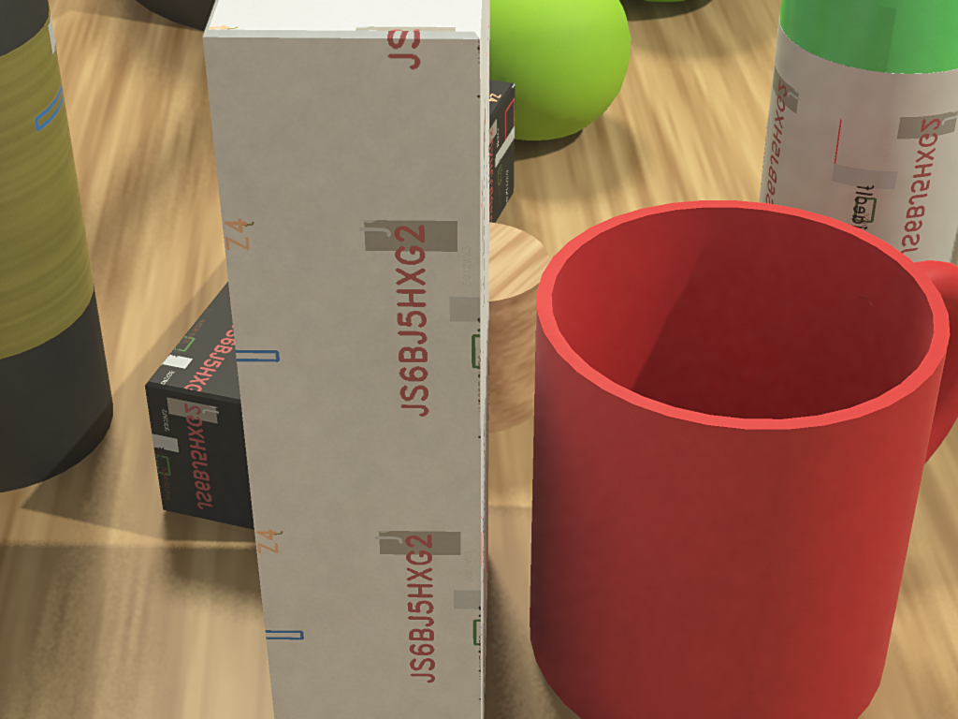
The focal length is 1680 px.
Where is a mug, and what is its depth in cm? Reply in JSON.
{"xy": [727, 510], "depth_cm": 31.3}
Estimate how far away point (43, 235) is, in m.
0.40
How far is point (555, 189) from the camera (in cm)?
54.9
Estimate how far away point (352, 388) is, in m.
0.27
